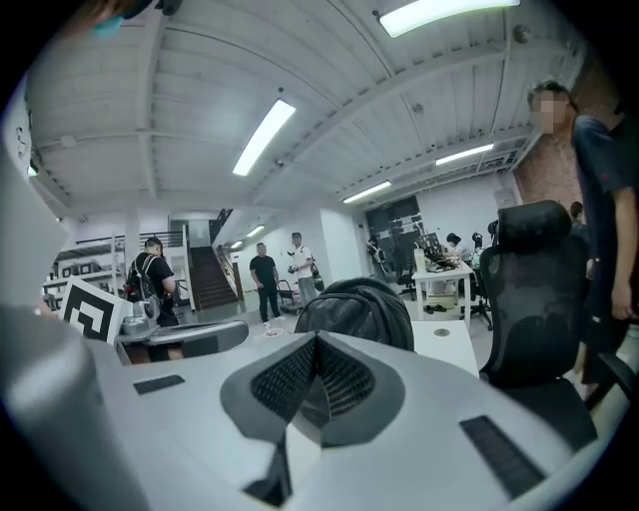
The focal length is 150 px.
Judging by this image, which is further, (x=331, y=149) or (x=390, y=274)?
(x=390, y=274)

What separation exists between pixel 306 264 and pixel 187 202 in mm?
2631

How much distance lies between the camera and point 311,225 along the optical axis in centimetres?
366.9

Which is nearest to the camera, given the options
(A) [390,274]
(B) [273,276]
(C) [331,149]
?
(C) [331,149]

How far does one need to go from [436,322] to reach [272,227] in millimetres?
4919

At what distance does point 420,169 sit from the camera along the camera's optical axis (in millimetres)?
2865

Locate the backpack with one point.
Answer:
(360, 307)

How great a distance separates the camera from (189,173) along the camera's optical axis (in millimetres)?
1811

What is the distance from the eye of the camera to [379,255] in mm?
4491

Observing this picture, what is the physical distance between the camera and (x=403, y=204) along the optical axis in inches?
157.29

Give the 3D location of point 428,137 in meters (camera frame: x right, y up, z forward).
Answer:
(1.925, 2.137, 1.828)

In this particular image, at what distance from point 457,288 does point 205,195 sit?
4845 millimetres

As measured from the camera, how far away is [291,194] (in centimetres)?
346.7

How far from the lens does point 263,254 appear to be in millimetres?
2925

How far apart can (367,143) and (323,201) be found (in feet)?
5.82

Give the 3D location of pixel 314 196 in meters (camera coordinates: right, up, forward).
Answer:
(-0.101, 1.563, 3.519)

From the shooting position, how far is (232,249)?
16.926ft

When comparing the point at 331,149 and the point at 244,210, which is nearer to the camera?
the point at 331,149
